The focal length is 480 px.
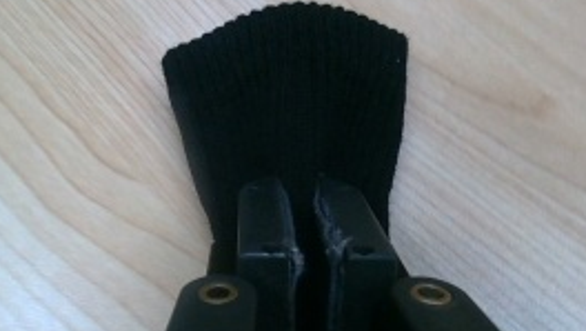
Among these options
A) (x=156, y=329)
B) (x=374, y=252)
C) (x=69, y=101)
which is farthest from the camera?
(x=69, y=101)

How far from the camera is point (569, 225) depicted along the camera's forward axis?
0.425 feet

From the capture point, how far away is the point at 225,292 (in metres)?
0.07

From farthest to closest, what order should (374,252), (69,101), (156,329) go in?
(69,101) > (156,329) > (374,252)

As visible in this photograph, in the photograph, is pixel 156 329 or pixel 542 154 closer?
pixel 156 329

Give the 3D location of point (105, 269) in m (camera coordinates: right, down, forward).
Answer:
(-0.048, 0.027, 0.117)

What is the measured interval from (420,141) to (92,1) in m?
0.11

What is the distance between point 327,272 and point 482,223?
0.212 feet

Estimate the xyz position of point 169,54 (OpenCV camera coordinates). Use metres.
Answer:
(-0.031, -0.028, 0.120)

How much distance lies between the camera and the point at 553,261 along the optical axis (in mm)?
125

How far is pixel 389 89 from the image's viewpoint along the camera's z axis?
119 mm

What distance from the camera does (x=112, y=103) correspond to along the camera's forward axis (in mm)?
136

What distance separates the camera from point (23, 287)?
0.12 m

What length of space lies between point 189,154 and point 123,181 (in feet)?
0.09

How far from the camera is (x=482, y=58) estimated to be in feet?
0.48

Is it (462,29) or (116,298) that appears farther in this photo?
(462,29)

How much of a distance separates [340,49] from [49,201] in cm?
8.5

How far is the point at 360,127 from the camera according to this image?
113 millimetres

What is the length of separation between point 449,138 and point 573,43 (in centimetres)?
5.0

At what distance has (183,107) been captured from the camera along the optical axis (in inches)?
4.44

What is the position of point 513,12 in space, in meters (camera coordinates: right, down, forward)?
(0.066, -0.046, 0.154)

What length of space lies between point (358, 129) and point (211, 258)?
4.5 cm

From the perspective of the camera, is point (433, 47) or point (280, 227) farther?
point (433, 47)
